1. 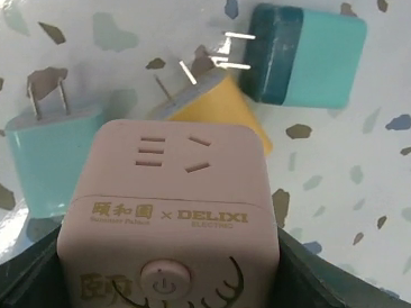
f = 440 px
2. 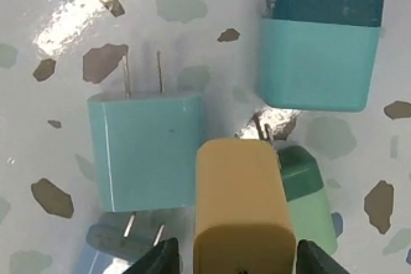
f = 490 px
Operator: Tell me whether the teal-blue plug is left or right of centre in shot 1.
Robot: right
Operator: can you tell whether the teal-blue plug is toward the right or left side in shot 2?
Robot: right
